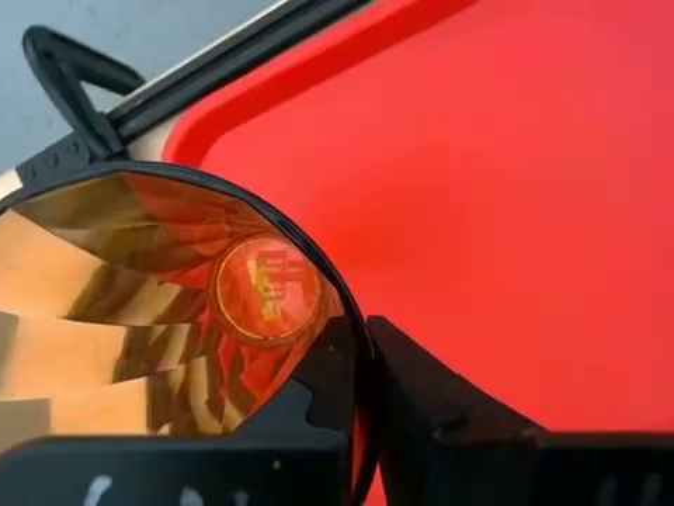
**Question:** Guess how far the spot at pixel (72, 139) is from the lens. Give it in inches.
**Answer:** ~11.9 inches

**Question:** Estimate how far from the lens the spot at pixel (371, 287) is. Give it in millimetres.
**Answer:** ~313 millimetres

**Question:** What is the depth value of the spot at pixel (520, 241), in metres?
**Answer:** ~0.299 metres

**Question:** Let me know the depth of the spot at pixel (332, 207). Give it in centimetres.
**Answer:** ~30.9 centimetres

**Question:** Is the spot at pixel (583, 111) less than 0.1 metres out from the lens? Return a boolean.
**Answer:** false

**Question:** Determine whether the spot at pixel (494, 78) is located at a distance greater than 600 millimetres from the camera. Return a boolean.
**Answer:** false

